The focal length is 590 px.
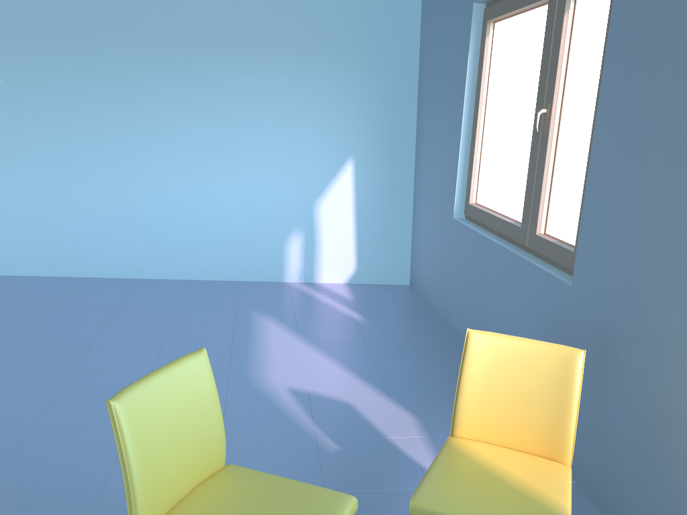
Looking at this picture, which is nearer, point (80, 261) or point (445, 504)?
point (445, 504)

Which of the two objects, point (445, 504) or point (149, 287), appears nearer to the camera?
point (445, 504)

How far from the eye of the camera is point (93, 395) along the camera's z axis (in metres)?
2.74

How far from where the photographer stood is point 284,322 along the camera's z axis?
12.5ft

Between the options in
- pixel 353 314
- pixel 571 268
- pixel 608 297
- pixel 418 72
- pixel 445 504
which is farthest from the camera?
pixel 418 72

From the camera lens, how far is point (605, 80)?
2.12 meters

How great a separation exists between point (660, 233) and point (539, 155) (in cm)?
99

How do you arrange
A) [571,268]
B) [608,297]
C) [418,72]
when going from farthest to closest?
1. [418,72]
2. [571,268]
3. [608,297]

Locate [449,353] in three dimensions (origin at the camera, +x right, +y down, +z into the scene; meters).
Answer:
(0.62, 0.56, 3.44)

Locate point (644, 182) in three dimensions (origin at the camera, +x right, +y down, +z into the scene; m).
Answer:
(0.96, -0.24, 1.90)

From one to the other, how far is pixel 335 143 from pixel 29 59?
2.25 meters

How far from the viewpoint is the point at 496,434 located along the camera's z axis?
1803mm

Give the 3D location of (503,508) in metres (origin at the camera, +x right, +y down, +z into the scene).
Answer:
(0.40, 0.63, 1.50)

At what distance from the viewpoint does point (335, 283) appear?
4.73m

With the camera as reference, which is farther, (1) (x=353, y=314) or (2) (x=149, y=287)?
(2) (x=149, y=287)

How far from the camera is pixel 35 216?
442 centimetres

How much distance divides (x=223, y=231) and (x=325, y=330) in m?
1.34

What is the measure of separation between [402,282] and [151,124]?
2262mm

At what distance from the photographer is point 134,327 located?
11.8 ft

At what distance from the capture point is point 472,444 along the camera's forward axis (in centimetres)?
180

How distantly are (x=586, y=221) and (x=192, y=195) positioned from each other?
305 cm

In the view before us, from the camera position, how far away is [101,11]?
424cm

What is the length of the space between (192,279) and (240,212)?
650mm
